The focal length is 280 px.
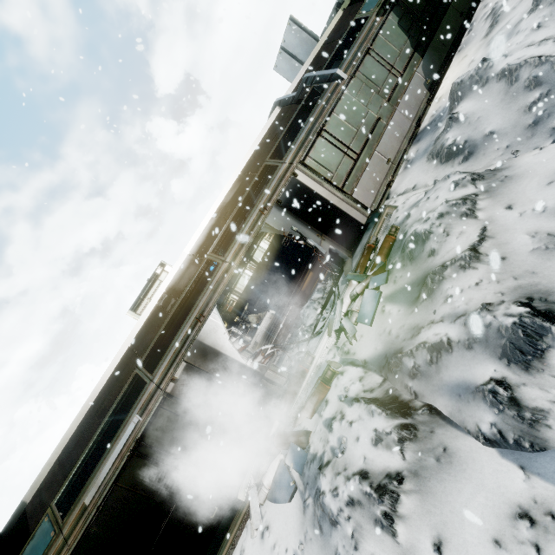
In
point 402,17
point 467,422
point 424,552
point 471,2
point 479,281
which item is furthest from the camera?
point 471,2

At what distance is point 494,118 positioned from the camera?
6195 millimetres

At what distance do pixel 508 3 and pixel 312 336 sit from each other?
1147 centimetres

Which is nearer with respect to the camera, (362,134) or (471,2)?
(362,134)

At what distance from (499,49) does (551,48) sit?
2014mm

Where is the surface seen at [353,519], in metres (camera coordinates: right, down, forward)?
(0.97, 3.08, 3.54)

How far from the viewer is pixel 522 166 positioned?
16.9 feet

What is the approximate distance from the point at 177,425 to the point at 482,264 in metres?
7.00

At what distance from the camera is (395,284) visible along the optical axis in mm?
6059

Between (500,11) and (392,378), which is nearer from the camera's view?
(392,378)

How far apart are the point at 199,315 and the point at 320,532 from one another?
5.02 meters

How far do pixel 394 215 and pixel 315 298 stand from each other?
325cm

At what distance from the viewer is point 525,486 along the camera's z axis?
2.88 meters

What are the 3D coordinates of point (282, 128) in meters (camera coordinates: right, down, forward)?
(0.18, -5.61, 10.47)

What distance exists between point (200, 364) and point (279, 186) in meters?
5.36

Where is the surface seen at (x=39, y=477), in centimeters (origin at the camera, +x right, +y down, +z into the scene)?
(-705, 592, 822)

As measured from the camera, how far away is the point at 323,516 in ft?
13.0

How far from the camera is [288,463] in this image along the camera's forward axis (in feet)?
18.5

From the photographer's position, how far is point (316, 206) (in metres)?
8.20

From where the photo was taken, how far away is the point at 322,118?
876cm

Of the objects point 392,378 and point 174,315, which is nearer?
point 392,378

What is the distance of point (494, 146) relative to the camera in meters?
6.04

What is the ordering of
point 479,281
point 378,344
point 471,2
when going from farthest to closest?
point 471,2, point 378,344, point 479,281
